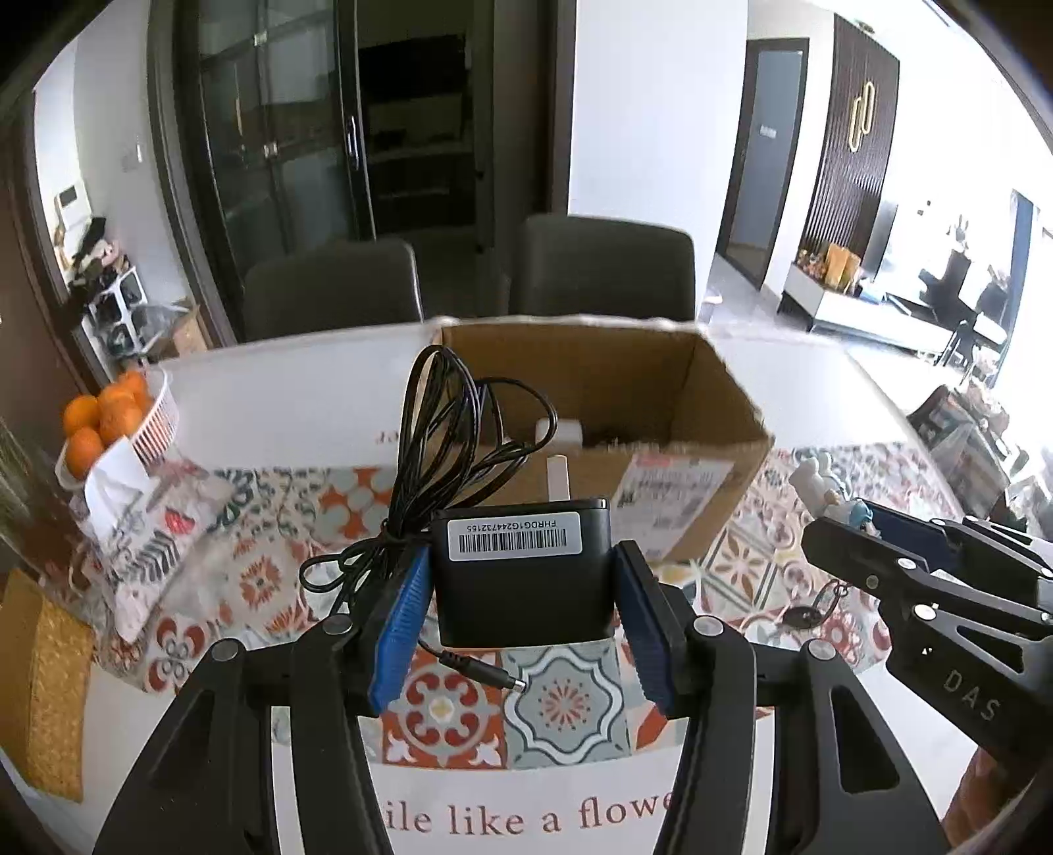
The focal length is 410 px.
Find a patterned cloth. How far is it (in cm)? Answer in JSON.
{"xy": [583, 708], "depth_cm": 25.8}
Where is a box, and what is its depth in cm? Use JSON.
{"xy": [667, 455], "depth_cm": 22.6}
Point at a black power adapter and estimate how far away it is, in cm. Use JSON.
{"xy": [520, 574], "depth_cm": 10.8}
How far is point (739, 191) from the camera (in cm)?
269.3
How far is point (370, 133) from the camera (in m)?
2.32
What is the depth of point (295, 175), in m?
1.09
